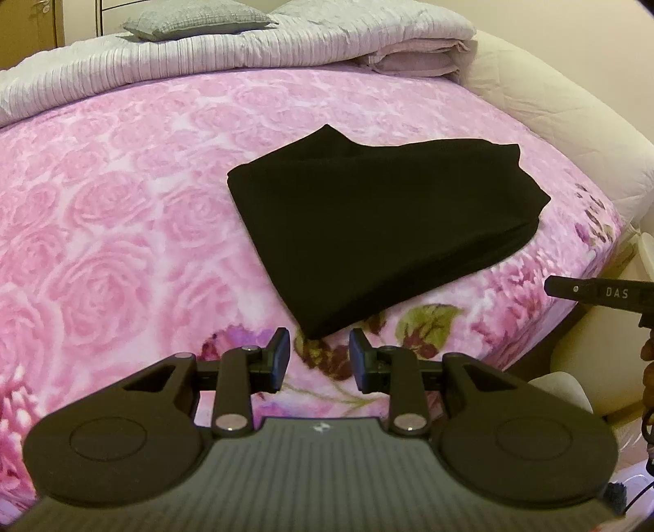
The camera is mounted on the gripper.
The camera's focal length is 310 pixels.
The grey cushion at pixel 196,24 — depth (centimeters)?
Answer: 62.1 centimeters.
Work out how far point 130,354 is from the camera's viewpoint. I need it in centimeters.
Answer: 19.3 centimeters.
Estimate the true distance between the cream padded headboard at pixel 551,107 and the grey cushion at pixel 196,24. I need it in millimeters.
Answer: 1149 millimeters.
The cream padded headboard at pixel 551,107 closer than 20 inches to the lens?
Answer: No.
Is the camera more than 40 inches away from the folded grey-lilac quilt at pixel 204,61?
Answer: No.
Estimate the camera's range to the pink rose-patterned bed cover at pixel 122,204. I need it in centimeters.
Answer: 31.1 centimeters.
